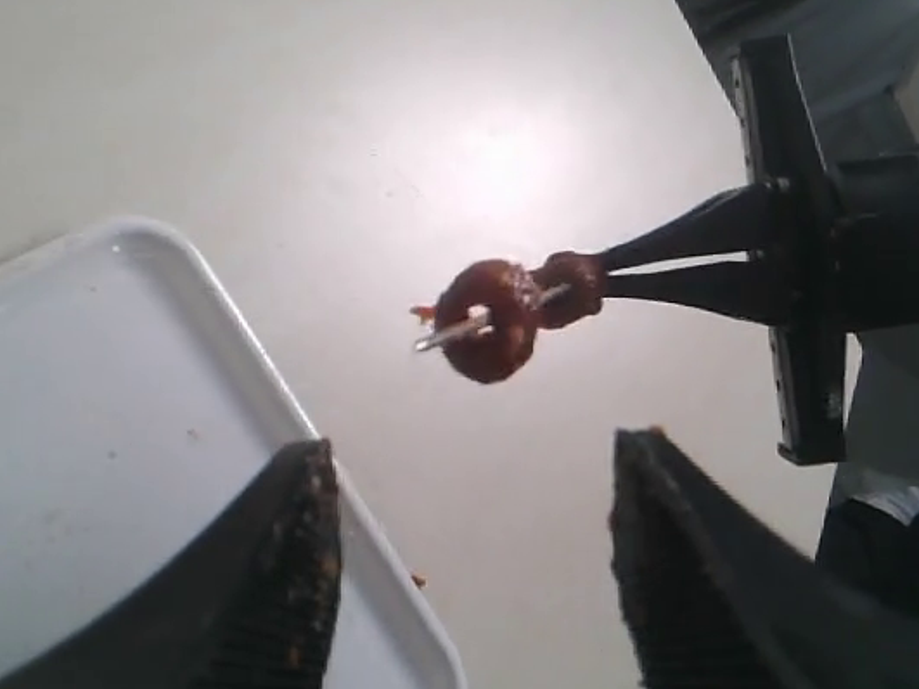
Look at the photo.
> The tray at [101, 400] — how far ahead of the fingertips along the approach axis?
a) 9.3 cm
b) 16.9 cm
b
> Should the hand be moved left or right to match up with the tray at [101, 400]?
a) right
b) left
b
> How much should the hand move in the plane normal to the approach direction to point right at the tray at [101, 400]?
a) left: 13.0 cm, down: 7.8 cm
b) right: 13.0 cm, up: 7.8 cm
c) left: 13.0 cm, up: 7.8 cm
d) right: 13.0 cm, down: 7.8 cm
a
